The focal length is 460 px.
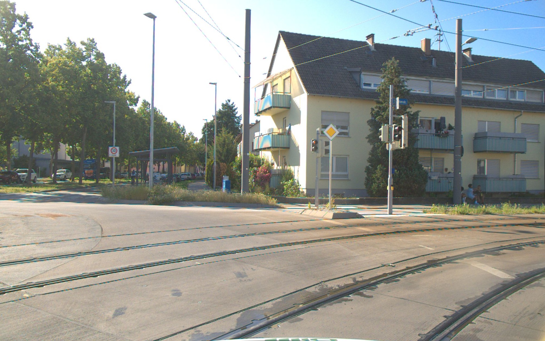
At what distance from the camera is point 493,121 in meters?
34.9

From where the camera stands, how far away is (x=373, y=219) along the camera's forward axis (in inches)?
571

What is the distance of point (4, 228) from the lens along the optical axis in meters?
9.80

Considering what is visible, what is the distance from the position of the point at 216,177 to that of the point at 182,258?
101 feet

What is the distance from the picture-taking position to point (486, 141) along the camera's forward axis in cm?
3303

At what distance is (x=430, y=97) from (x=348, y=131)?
6.88m

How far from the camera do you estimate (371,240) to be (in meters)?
10.1

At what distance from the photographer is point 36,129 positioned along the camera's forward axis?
135 feet

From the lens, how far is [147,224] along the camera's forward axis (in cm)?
1168

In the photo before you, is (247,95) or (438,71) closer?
(247,95)

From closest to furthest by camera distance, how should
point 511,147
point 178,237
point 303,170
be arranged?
point 178,237, point 303,170, point 511,147

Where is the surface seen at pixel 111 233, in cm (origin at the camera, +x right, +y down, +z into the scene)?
(-361, 137, 1000)

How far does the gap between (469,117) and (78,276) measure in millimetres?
32950

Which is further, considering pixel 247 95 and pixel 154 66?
pixel 247 95

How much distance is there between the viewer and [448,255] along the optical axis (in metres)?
8.57

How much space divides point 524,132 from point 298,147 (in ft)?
60.5

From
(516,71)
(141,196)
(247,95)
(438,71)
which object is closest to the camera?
(141,196)

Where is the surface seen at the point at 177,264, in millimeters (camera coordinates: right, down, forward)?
(-1576, 1448, 7233)

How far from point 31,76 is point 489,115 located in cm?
3429

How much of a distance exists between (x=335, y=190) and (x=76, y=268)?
2503cm

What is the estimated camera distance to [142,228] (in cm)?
1078

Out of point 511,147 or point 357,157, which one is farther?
point 511,147

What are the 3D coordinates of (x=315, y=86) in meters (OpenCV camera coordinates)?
(2.57, -5.09, 30.24)
